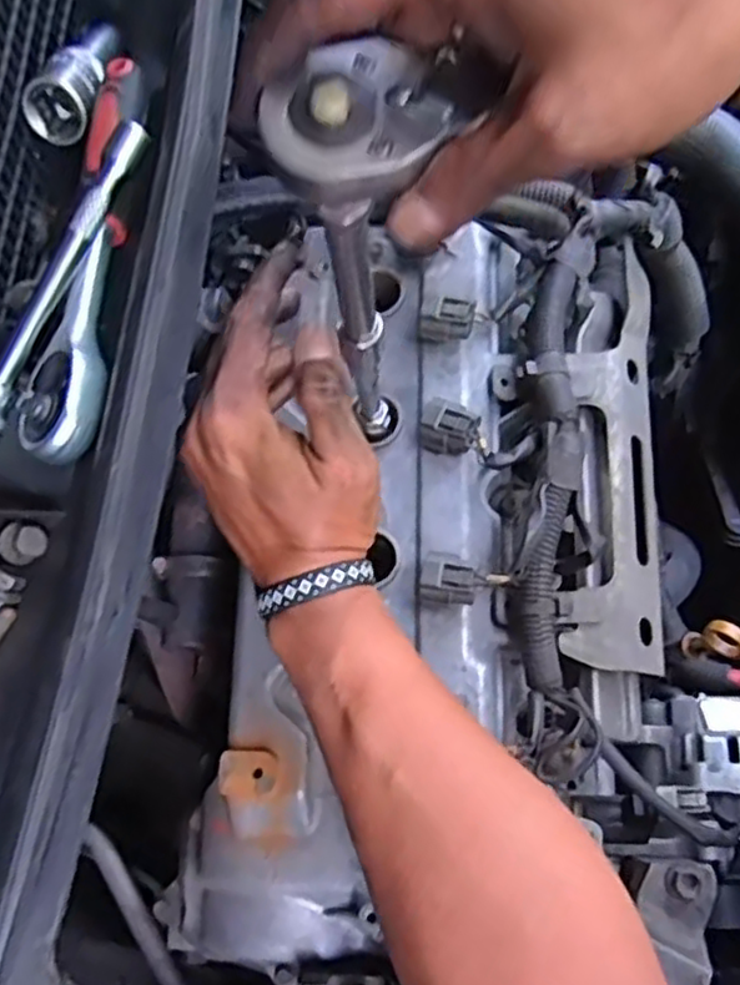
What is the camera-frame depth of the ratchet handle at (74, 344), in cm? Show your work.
Edge pixels: (143, 76), (43, 463)
True size across the line of sight ≈ 13.0 cm
Size in pixels = √((143 − 43)² + (463 − 76)²) = 400 px
Focal length ≈ 810 px
Distance = focal length × true size ÷ size in pixels = 810 × 13.0 ÷ 400 = 26.3 cm
